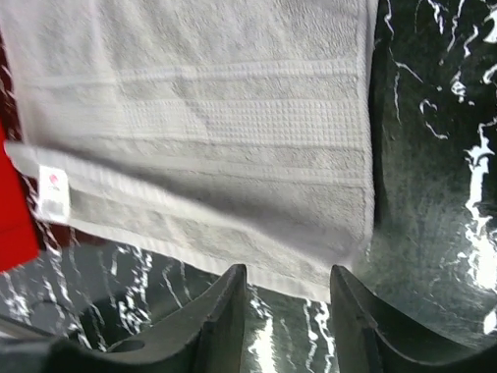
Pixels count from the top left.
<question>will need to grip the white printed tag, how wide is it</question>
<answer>2.9 centimetres</answer>
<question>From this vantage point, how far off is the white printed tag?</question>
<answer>37.0 centimetres</answer>
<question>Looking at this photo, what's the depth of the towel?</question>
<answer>27.3 centimetres</answer>
